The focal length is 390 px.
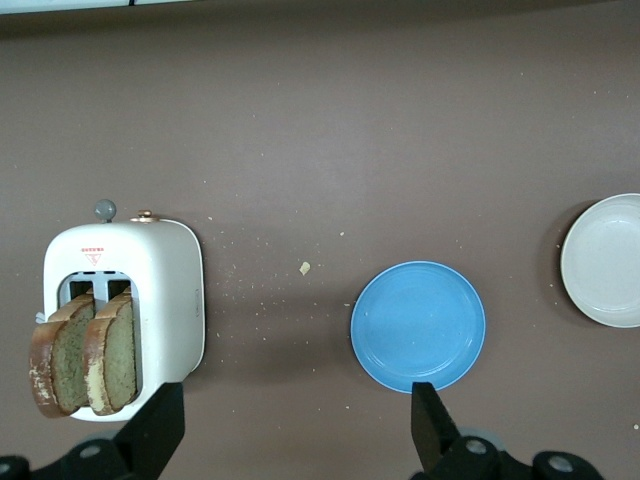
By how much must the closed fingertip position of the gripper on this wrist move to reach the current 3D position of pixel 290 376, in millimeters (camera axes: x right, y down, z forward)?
(-40, 139, 426)

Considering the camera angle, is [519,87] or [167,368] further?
[519,87]

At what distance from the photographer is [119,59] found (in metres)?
0.555

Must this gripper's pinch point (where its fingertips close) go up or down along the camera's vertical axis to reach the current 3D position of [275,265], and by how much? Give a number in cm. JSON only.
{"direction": "up", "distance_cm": 3.1}

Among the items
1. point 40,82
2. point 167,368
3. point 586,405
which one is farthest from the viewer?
point 586,405

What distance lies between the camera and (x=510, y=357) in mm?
592

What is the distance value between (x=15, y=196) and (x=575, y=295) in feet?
2.759

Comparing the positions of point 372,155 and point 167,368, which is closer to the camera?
point 167,368

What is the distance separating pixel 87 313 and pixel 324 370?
332 mm

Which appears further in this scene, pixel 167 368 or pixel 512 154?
pixel 512 154

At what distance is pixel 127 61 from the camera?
55.5cm

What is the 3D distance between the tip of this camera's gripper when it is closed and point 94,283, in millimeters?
350

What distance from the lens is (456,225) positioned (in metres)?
0.578

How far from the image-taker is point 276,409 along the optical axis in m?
0.593

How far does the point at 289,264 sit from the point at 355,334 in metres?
0.142

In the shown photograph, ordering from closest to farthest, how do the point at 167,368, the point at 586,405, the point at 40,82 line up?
the point at 167,368 < the point at 40,82 < the point at 586,405

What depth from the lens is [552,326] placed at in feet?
1.933

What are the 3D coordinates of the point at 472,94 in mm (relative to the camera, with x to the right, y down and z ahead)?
(219, -220, 565)

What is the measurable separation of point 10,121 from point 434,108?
0.618 m

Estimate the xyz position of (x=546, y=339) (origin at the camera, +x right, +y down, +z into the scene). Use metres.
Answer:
(0.343, 0.146, 0.590)

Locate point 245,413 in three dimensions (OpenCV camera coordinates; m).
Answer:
(-0.119, 0.260, 0.593)

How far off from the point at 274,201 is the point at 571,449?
0.601 metres

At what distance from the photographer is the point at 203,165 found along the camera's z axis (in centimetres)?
56.7

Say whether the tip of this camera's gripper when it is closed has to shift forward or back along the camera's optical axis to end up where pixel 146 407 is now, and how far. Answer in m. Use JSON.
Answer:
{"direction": "back", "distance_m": 0.036}

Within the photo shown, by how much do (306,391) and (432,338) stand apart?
20.8 centimetres

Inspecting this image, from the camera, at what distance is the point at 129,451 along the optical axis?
0.112m

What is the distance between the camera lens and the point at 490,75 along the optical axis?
1.848 feet
